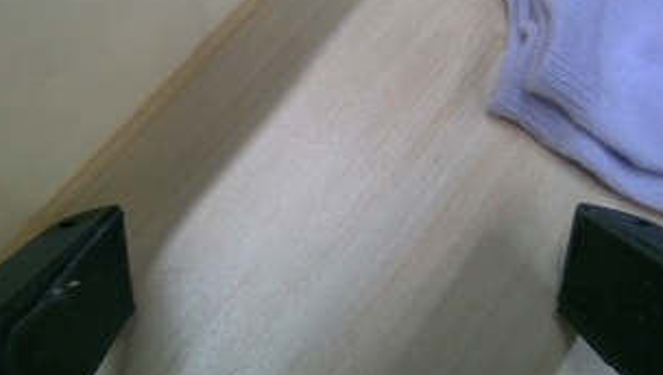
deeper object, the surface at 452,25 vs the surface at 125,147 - the surface at 452,25
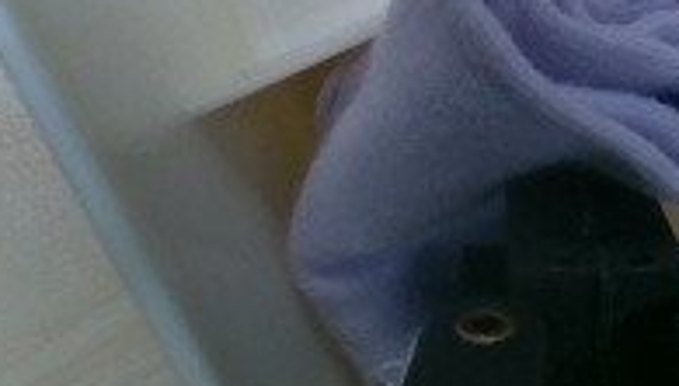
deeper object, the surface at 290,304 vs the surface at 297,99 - the surface at 297,99
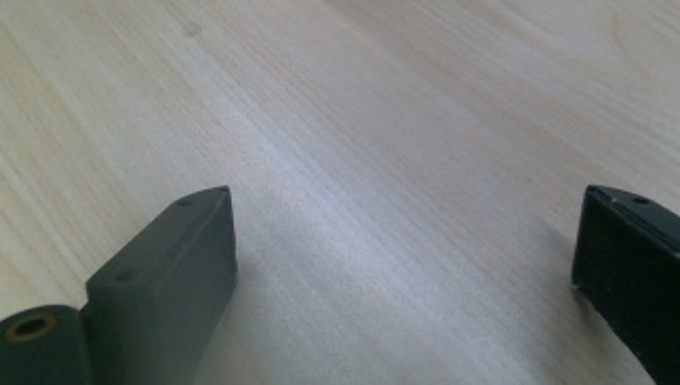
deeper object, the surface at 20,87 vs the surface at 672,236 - the surface at 20,87
